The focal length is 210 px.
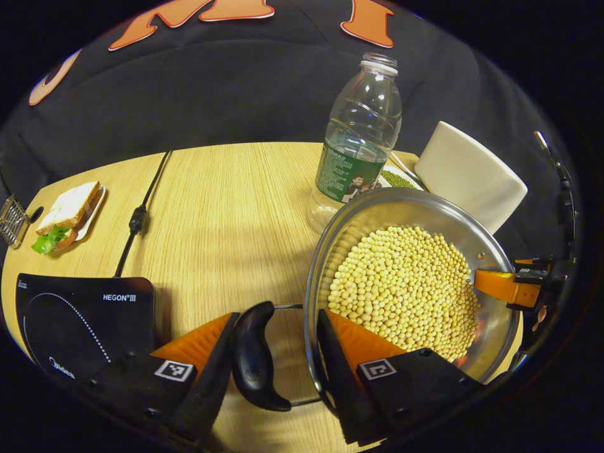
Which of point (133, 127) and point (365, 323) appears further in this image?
point (133, 127)

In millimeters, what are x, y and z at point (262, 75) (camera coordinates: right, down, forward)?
(-57, -307, 259)

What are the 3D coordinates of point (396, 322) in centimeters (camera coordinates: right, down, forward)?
(9.5, 10.2, 15.8)

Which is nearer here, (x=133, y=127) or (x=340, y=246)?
(x=340, y=246)

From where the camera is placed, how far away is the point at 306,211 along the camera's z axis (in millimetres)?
268

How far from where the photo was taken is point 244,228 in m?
0.229

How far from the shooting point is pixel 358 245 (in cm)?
20.1

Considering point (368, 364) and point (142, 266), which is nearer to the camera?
point (368, 364)

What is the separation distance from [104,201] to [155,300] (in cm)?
25.3

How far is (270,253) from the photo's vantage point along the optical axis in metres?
0.214

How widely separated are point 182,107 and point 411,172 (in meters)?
0.503

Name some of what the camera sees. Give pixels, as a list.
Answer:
- cooktop (78, 315)

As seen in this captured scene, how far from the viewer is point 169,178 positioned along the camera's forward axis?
0.266 meters

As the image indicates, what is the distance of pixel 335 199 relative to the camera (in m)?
0.194

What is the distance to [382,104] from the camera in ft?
0.385

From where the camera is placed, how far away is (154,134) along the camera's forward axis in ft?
0.929

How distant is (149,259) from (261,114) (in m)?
0.347

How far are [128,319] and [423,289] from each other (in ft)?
0.903
